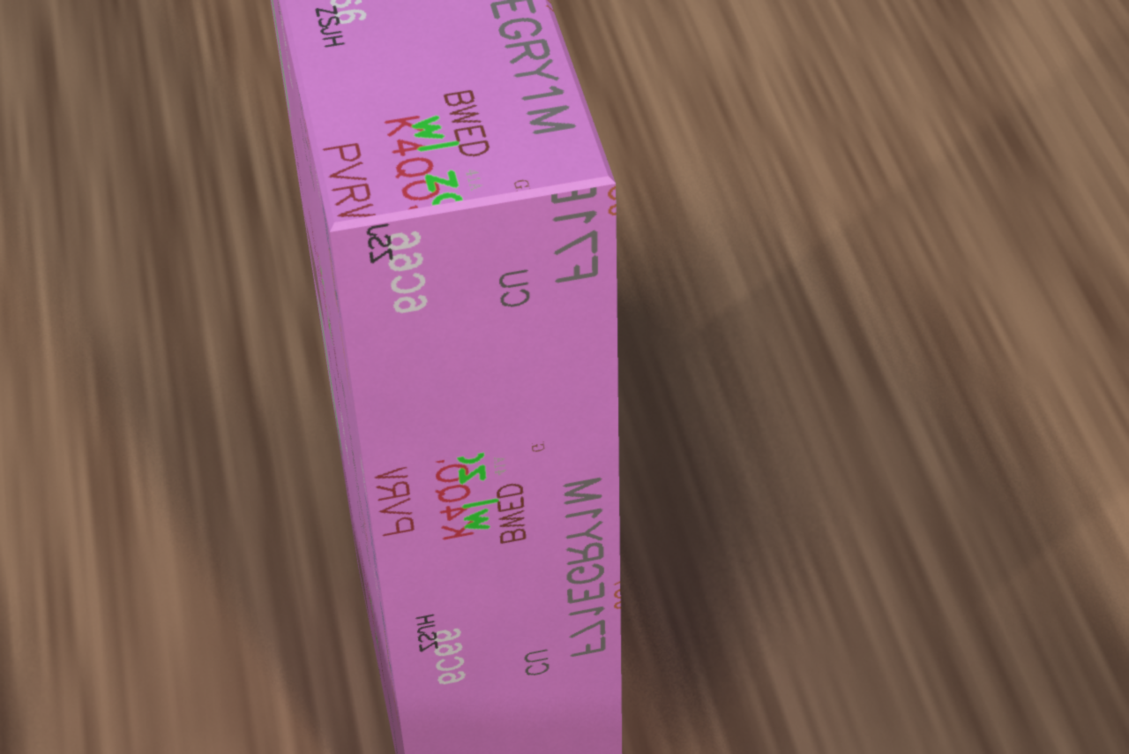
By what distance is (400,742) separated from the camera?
389mm

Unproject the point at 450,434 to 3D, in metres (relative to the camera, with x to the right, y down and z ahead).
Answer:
(-0.017, 0.008, 0.315)

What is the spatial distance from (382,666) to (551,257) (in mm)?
146

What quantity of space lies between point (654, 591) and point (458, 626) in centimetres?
12.1

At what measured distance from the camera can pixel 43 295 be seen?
1.740 feet

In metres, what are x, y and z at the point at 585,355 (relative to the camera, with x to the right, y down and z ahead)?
(0.003, -0.003, 0.309)

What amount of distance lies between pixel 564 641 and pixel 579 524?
3.0 centimetres

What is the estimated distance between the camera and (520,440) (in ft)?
1.05

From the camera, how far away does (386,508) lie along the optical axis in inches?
12.74

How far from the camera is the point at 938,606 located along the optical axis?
0.46 meters

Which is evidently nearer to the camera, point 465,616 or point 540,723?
point 465,616

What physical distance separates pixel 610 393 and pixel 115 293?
24.5 centimetres

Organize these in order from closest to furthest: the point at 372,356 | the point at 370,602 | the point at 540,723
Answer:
the point at 372,356 < the point at 540,723 < the point at 370,602

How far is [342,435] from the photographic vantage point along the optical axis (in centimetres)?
40.1

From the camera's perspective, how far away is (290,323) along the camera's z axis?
20.53 inches

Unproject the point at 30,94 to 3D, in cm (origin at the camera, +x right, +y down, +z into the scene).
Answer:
(-14.5, -7.7, 58.4)

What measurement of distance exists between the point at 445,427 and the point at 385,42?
56 millimetres

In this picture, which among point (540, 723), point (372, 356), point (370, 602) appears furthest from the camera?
point (370, 602)

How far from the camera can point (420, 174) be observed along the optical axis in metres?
0.29

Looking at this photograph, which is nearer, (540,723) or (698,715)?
(540,723)

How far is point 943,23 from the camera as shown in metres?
0.59

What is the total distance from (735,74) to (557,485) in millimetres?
275

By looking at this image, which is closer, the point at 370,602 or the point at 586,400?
the point at 586,400
